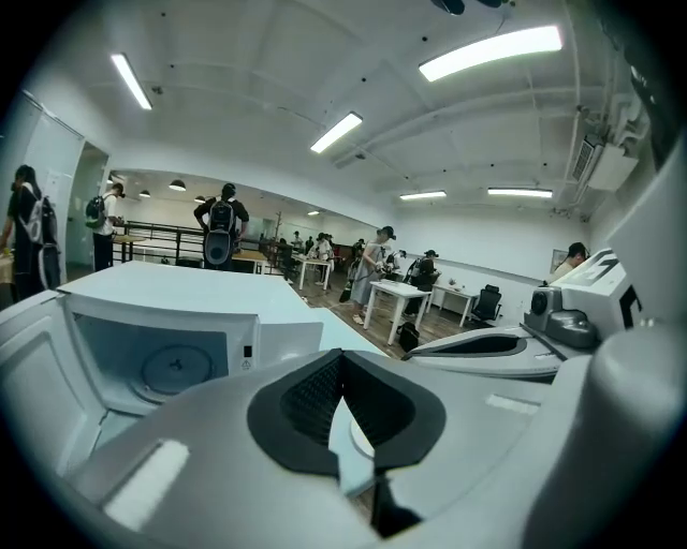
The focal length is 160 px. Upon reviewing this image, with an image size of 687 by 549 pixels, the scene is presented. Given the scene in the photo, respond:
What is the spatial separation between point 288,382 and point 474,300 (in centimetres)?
449.9

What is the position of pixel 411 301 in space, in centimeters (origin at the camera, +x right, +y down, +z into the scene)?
(141.7, 64.1, 314.2)

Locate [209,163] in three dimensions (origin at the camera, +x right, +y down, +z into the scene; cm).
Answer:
(-263.2, -213.4, 230.8)

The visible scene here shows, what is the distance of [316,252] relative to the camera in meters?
4.365

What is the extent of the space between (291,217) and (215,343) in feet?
15.990

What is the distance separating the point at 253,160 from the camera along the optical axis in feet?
9.091

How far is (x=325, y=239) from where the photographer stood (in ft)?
14.364

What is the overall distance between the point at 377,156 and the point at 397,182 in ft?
4.065

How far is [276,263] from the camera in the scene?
13.757ft

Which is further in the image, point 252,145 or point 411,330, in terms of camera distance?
point 252,145

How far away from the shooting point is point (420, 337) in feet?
7.804

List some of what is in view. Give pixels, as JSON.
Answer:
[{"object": "turntable", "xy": [171, 368]}]

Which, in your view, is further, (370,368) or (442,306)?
(442,306)

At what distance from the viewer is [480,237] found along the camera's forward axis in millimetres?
3499

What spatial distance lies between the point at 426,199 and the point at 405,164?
164.1 cm

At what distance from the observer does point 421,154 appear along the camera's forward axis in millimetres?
2723

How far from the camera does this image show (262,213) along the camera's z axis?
4.069 metres
